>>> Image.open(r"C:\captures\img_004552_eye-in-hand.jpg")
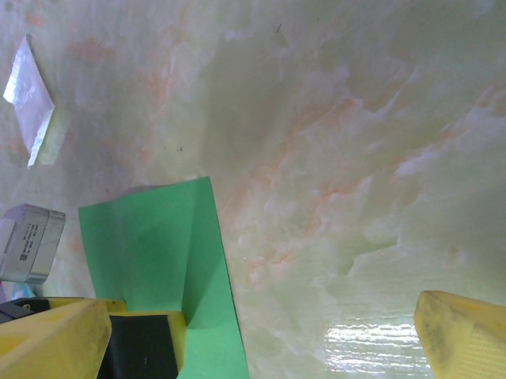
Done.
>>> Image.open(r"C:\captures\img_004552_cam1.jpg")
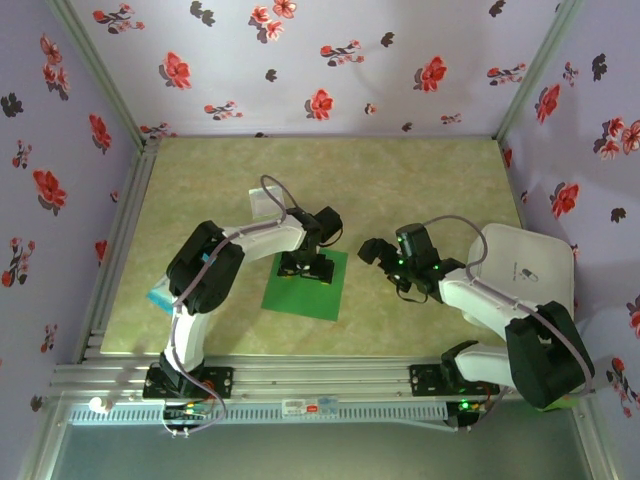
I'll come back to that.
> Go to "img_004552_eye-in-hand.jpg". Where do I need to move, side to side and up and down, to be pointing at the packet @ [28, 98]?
Left by 252 millimeters / up by 24 millimeters
